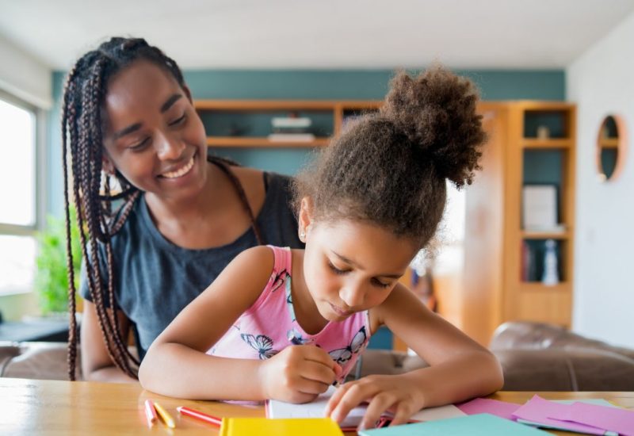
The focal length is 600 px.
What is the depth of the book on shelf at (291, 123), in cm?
560.5
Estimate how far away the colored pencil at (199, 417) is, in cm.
68.7
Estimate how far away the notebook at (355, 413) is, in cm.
72.6
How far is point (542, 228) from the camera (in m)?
5.539
